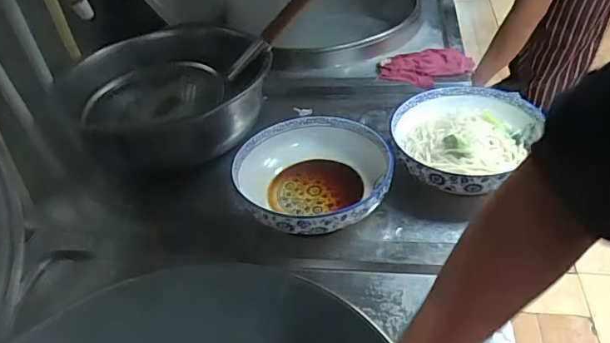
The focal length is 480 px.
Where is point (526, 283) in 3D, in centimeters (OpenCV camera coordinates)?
(16.1, 8.1, 34.4)

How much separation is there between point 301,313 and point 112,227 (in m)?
0.348

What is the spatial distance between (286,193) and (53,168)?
16.63 inches

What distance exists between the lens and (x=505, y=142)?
700 mm

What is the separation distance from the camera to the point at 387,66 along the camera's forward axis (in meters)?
0.974

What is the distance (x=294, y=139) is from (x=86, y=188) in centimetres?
38.0

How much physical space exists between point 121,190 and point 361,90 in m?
0.491

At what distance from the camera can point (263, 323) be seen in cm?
58.3

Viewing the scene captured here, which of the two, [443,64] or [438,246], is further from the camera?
[443,64]

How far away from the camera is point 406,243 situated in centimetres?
62.6

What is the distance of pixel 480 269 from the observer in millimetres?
349

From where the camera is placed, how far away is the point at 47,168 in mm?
825

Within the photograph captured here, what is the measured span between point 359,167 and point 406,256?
17.2 centimetres

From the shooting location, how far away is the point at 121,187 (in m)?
0.803

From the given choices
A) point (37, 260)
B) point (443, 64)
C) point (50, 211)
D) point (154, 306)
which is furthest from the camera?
point (443, 64)

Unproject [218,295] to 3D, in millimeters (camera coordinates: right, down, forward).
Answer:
(-108, 154, 595)

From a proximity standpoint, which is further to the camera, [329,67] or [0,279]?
[329,67]

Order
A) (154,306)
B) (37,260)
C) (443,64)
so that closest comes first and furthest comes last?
(154,306)
(37,260)
(443,64)

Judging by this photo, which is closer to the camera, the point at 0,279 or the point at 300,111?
the point at 0,279

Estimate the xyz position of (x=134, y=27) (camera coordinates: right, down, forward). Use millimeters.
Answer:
(-326, -277, 921)

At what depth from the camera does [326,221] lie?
1.936 ft

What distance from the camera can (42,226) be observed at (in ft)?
2.463
